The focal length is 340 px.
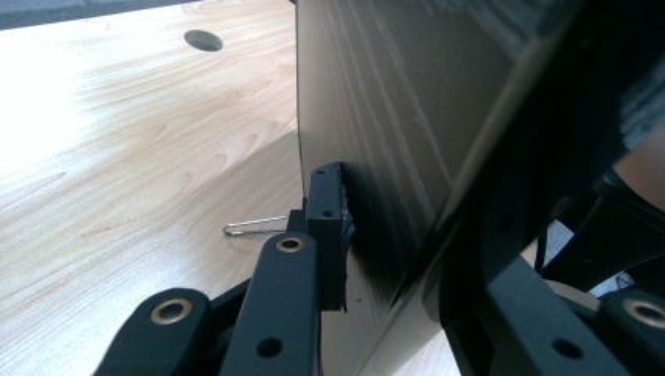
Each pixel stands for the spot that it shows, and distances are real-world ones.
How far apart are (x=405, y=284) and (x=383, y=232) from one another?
0.046 feet

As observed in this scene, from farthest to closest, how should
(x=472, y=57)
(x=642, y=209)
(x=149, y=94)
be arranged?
(x=642, y=209) > (x=149, y=94) > (x=472, y=57)

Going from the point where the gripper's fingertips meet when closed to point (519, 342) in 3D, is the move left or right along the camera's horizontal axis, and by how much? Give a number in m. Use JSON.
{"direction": "right", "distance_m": 0.019}

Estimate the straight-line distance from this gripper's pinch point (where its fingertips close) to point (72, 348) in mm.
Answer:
216

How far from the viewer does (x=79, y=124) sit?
304mm

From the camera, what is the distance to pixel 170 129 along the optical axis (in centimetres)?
34.0

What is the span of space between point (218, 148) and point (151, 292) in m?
0.157

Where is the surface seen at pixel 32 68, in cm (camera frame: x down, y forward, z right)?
(-11.5, 32.4, -28.8)

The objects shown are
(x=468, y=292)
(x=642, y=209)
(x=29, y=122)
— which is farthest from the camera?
(x=642, y=209)

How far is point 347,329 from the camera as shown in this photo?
115 mm

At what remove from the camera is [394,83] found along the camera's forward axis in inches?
2.55

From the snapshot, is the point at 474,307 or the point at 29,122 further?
the point at 29,122

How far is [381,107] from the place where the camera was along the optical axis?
7.2 cm

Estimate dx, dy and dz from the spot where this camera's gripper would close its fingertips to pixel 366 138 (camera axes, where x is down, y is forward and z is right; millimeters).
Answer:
(-14, -26, -1)

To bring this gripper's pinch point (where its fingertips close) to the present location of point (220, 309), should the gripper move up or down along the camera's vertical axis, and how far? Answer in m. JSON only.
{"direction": "down", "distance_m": 0.022}

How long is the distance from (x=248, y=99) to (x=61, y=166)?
0.668ft

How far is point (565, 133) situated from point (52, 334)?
277mm

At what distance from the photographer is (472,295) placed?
64mm

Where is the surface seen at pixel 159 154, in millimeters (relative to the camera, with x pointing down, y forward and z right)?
(-32, 317, -162)

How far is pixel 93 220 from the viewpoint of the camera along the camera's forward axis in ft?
0.845

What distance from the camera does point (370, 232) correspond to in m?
0.082

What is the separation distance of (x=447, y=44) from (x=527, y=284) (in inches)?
1.82

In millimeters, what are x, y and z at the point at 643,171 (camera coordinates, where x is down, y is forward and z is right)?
(-19, 383, 353)

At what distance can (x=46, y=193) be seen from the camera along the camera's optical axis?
0.844 ft

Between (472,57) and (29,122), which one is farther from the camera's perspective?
(29,122)

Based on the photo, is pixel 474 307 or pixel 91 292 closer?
pixel 474 307

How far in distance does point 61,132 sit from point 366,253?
0.327 m
